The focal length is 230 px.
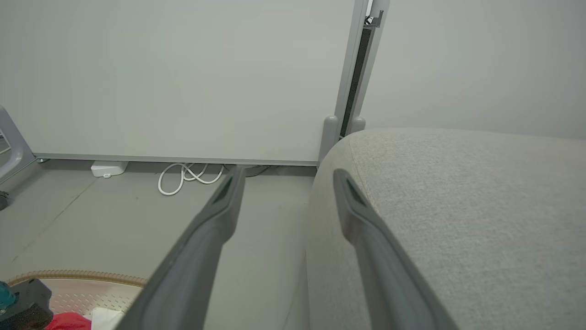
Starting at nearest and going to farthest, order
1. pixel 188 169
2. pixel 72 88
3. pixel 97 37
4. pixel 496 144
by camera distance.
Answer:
pixel 496 144
pixel 97 37
pixel 72 88
pixel 188 169

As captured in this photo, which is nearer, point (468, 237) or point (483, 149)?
point (468, 237)

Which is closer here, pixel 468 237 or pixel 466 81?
pixel 468 237

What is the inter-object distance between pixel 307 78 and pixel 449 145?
0.38 metres

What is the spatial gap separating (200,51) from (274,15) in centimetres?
19.3

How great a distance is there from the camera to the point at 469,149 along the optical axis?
283mm

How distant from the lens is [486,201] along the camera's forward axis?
0.20m

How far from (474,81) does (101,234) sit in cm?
105.9

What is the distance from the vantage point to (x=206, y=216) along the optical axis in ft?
0.26

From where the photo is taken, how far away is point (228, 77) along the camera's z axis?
568mm

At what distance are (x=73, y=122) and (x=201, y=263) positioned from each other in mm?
832

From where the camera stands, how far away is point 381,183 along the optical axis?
0.814 feet

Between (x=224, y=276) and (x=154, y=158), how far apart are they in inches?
17.35

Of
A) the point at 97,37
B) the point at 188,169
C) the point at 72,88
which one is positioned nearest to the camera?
the point at 97,37

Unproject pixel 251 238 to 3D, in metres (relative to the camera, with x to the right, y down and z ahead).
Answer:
(-0.102, 0.193, 0.582)

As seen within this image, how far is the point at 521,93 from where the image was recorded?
604mm

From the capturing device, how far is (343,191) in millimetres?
90

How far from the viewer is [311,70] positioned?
1.858 feet

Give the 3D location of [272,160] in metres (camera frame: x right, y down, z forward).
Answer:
(-0.061, -0.012, 0.726)

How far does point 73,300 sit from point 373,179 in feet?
1.66

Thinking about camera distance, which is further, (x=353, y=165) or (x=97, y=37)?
(x=97, y=37)

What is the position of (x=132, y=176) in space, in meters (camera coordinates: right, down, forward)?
(-0.526, 0.042, 0.737)

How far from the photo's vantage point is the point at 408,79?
23.01 inches
